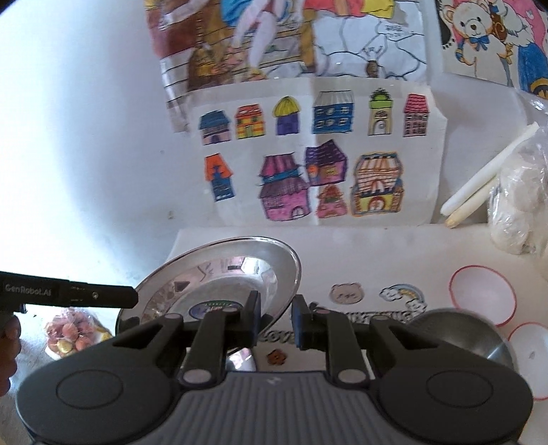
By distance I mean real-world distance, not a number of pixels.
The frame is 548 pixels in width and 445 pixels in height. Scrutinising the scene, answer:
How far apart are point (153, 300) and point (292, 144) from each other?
0.884 feet

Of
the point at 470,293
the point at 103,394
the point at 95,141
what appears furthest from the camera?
the point at 95,141

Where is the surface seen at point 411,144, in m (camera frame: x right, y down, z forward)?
(0.190, -0.111, 0.318)

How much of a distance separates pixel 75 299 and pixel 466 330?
0.311 m

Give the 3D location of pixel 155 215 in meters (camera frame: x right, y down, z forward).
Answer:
(-0.233, -0.016, 0.483)

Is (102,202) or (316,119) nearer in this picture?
(316,119)

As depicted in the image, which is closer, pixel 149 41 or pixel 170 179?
pixel 149 41

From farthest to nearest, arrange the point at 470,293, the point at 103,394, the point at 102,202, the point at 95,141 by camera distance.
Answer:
the point at 102,202, the point at 95,141, the point at 470,293, the point at 103,394

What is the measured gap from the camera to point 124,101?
356 mm

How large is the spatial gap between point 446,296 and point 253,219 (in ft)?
1.040

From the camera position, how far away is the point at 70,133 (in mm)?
407

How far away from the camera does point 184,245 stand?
0.425 metres

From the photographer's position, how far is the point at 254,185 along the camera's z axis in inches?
15.98

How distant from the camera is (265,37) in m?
0.277

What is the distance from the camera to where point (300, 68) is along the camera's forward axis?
295mm

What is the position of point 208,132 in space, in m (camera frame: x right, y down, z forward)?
(-0.096, -0.135, 0.368)

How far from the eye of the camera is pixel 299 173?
381 millimetres

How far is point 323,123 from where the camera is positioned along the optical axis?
330 mm

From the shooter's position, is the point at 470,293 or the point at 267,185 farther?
the point at 267,185

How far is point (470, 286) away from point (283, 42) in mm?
387

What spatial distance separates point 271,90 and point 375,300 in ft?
0.958

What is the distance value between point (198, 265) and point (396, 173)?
29.7 centimetres

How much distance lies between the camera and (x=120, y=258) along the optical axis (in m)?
0.590
